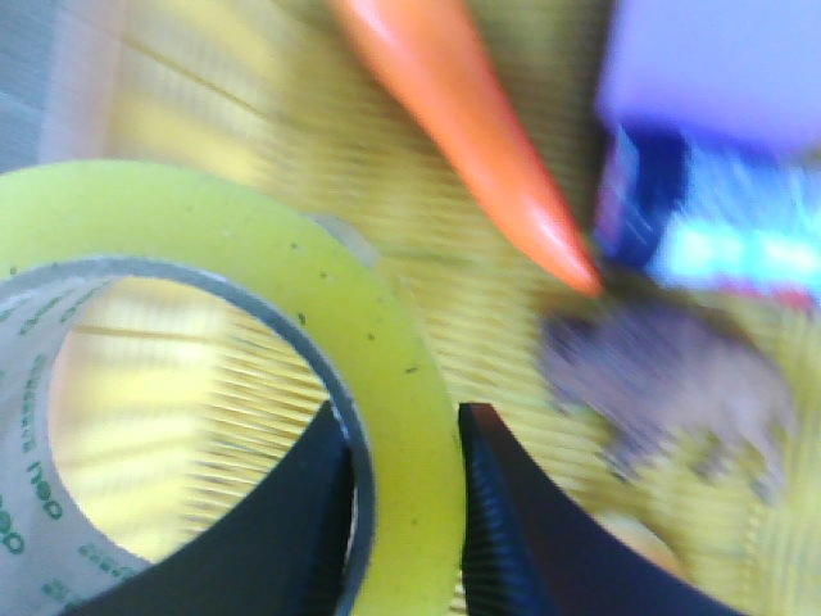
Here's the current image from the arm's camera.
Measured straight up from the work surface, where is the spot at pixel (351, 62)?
0.000m.

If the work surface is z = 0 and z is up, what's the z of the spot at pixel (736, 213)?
0.034m.

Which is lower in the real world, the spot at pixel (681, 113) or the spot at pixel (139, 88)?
The spot at pixel (681, 113).

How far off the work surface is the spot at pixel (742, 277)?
0.026m.

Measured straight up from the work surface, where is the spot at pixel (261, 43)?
0.027m.

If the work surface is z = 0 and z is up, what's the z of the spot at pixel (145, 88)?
0.058m.

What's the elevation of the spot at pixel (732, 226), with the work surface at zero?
0.034m.

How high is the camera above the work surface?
0.257m.

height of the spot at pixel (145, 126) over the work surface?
0.057m.

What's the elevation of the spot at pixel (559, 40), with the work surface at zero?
0.000m.

